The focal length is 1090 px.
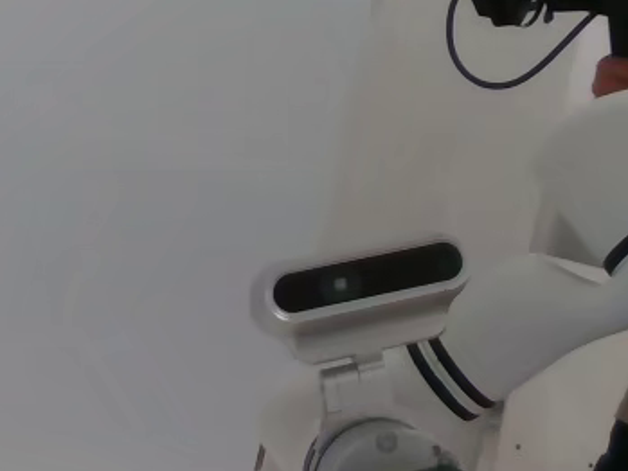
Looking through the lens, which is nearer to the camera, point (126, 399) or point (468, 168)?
point (126, 399)

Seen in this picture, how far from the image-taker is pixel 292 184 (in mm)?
813

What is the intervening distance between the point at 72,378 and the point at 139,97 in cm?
21.2

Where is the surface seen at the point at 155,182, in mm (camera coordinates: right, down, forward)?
(-118, -40, 812)

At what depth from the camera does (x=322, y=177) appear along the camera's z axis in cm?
81.4

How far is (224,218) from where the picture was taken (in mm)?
811

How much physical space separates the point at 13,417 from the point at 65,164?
0.189 meters

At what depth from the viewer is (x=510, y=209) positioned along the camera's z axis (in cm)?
177.8

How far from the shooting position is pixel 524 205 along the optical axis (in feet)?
5.841

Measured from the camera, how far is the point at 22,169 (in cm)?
81.2

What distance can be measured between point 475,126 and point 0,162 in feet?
3.590

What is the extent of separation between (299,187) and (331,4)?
0.463 ft

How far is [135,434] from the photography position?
807 mm

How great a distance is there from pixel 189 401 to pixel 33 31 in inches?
11.81

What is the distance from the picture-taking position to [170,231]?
2.660 ft

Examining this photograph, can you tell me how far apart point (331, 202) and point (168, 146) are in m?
0.129

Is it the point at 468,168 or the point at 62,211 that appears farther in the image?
the point at 468,168

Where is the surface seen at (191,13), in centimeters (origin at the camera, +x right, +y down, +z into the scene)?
(-9.2, -16.7, 81.6)

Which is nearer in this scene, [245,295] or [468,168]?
[245,295]

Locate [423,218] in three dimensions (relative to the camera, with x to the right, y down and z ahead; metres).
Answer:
(0.176, -0.028, 1.757)

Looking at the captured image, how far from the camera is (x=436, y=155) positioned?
5.800 ft
